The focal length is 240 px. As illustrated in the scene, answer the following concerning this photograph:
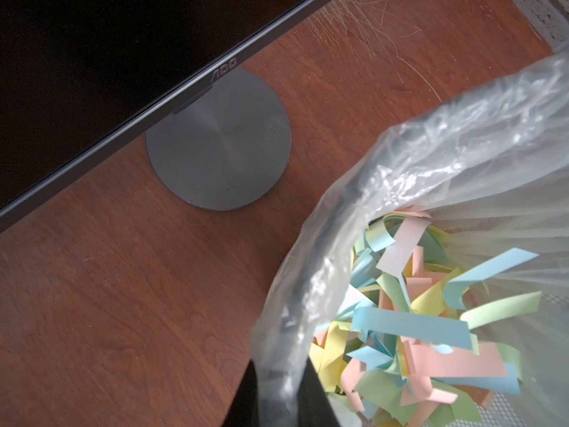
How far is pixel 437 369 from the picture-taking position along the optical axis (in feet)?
0.523

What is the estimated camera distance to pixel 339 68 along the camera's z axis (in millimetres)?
362

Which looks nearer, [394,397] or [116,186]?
[394,397]

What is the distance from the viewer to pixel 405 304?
0.184 meters

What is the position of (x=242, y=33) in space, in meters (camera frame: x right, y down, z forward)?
(-0.027, -0.106, 0.150)

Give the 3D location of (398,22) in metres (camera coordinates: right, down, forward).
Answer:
(0.181, -0.284, 0.382)

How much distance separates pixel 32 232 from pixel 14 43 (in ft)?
0.921

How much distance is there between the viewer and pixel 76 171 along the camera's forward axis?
14.1cm

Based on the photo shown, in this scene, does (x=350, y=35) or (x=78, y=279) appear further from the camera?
(x=350, y=35)

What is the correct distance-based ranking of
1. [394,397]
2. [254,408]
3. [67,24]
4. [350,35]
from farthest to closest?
[350,35]
[394,397]
[67,24]
[254,408]

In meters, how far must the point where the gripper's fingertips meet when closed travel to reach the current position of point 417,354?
0.122

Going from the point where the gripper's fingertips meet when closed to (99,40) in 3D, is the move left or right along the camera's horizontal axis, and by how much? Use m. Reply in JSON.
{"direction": "left", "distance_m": 0.091}

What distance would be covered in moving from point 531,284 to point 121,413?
422 millimetres

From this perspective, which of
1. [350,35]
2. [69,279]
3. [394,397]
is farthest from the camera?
[350,35]

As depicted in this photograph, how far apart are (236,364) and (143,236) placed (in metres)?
0.194

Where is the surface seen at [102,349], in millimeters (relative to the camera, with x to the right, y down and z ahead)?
(-219, 153, 284)

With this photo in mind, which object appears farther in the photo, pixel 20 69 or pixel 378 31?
pixel 378 31

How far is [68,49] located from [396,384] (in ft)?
0.973

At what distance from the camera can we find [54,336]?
280 mm

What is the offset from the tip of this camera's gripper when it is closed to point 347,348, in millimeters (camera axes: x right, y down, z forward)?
(52, 53, 101)

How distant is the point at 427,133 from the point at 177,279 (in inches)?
12.14

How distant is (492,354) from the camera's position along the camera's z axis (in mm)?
160

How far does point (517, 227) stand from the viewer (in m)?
0.160

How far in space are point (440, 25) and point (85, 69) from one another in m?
0.496

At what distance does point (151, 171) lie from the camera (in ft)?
1.031

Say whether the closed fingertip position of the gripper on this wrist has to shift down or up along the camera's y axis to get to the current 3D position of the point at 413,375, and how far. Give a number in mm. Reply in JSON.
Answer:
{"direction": "down", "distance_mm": 53}

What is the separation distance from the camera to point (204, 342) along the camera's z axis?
300 mm
